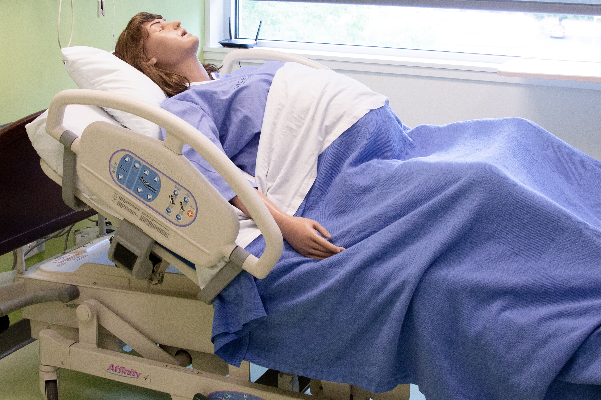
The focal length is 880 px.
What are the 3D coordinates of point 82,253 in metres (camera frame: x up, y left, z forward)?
(-0.16, 0.65, 2.59)

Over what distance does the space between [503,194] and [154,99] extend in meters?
0.99

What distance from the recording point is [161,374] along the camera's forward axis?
7.55 feet

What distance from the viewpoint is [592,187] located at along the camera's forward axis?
7.68 ft

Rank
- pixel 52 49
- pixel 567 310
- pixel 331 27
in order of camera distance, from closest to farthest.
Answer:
1. pixel 567 310
2. pixel 52 49
3. pixel 331 27

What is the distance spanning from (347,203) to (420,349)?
0.42 m

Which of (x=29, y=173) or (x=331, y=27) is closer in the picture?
(x=29, y=173)

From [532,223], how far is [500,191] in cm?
9

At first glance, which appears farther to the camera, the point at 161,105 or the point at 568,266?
the point at 161,105

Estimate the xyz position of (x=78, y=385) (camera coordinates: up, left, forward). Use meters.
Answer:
(-0.58, 0.69, 2.72)

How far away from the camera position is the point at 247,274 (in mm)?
1997

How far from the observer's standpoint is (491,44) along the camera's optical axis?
3.60 metres

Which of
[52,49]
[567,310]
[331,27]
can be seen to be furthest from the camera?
[331,27]

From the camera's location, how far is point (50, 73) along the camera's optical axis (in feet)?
9.65

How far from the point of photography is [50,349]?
244 centimetres

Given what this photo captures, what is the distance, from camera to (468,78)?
11.4 ft

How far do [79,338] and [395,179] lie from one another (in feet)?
3.28

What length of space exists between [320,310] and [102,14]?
168 centimetres

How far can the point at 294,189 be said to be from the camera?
225 centimetres

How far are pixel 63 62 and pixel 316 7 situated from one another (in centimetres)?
146

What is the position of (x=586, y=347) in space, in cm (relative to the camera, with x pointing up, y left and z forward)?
(-29, -55, 180)

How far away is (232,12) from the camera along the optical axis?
397 centimetres

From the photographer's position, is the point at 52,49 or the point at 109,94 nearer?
the point at 109,94
